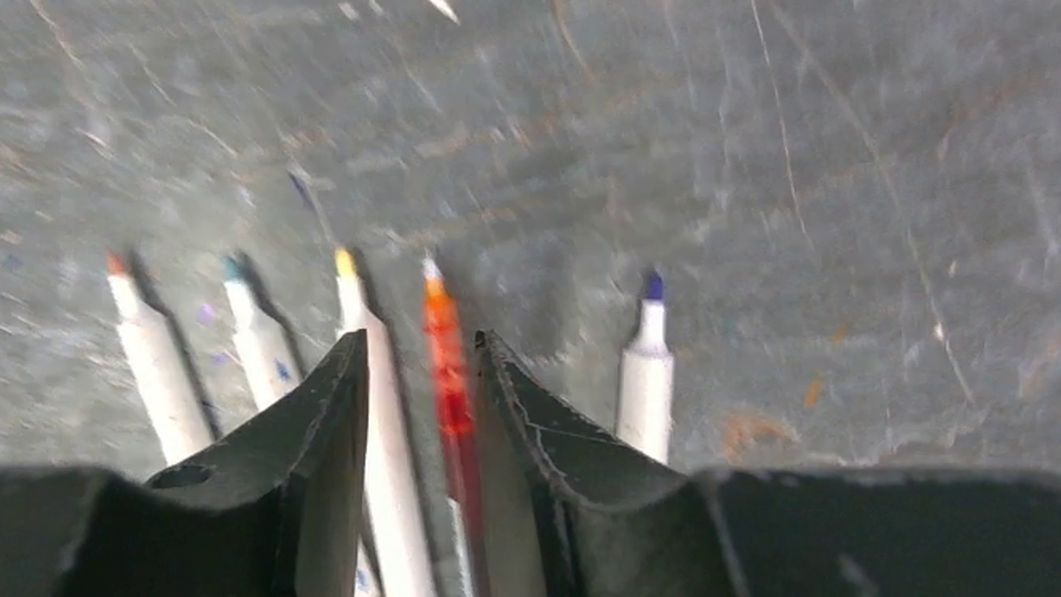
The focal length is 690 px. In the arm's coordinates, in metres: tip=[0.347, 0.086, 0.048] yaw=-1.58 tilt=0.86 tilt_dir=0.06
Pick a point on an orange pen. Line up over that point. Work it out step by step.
Orange pen: pixel (439, 305)
Where the gripper would land: (433, 326)
Error right in the picture ~ 0.002 m
Error up in the picture ~ 0.006 m
Picture right, in the arm's axes = (cos(yaw), sin(yaw)) = (cos(-1.58), sin(-1.58)) = (-0.009, -1.000)
Picture up, in the arm's axes = (-sin(yaw), cos(yaw)) = (1.000, -0.009)
Move = error right * picture right + error up * picture up = 0.002 * (-0.009, -1.000) + 0.006 * (1.000, -0.009) = (0.006, -0.002) m
New position = tip + move = (0.347, 0.086) + (0.006, -0.002) = (0.353, 0.084) m
Distance to move = sqrt(0.006**2 + (-0.002)**2) = 0.006 m
Already lined up (within 0.02 m)? 0.006 < 0.02, so yes
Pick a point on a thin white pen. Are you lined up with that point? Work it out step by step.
Thin white pen: pixel (391, 489)
Where the gripper would land: (433, 326)
Error right in the picture ~ -0.011 m
Error up in the picture ~ -0.042 m
Picture right, in the arm's axes = (cos(yaw), sin(yaw)) = (cos(-1.58), sin(-1.58)) = (-0.009, -1.000)
Picture up, in the arm's axes = (-sin(yaw), cos(yaw)) = (1.000, -0.009)
Move = error right * picture right + error up * picture up = -0.011 * (-0.009, -1.000) + (-0.042) * (1.000, -0.009) = (-0.042, 0.011) m
New position = tip + move = (0.347, 0.086) + (-0.042, 0.011) = (0.305, 0.097) m
Distance to move = sqrt((-0.042)**2 + 0.011**2) = 0.043 m
Lined up (within 0.02 m)? 0.043 >= 0.02, so no
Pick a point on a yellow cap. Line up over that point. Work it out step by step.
Yellow cap: pixel (345, 264)
Where the gripper would land: (433, 326)
Error right in the picture ~ -0.023 m
Error up in the picture ~ 0.017 m
Picture right, in the arm's axes = (cos(yaw), sin(yaw)) = (cos(-1.58), sin(-1.58)) = (-0.009, -1.000)
Picture up, in the arm's axes = (-sin(yaw), cos(yaw)) = (1.000, -0.009)
Move = error right * picture right + error up * picture up = -0.023 * (-0.009, -1.000) + 0.017 * (1.000, -0.009) = (0.017, 0.023) m
New position = tip + move = (0.347, 0.086) + (0.017, 0.023) = (0.364, 0.109) m
Distance to move = sqrt(0.017**2 + 0.023**2) = 0.029 m
Already lined up (within 0.02 m)? 0.029 >= 0.02, so no
